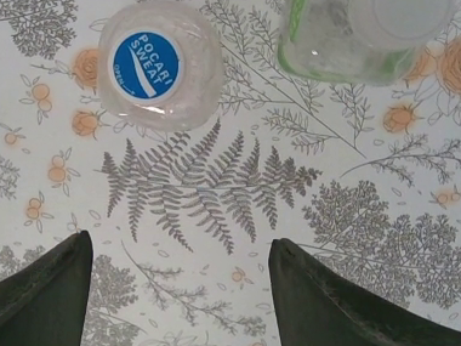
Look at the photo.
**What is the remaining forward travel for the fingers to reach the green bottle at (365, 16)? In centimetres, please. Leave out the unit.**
7.6

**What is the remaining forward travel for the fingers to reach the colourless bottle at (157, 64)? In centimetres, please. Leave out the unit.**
6.6

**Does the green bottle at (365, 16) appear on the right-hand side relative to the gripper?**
Yes.

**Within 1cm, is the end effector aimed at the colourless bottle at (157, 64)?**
No.

